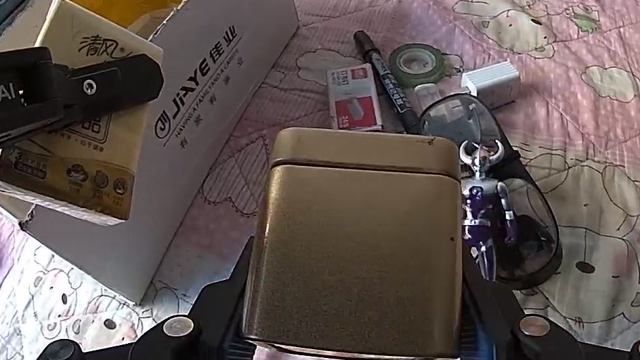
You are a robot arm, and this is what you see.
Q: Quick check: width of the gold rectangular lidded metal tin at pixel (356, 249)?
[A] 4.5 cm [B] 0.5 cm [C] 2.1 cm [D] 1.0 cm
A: [A]
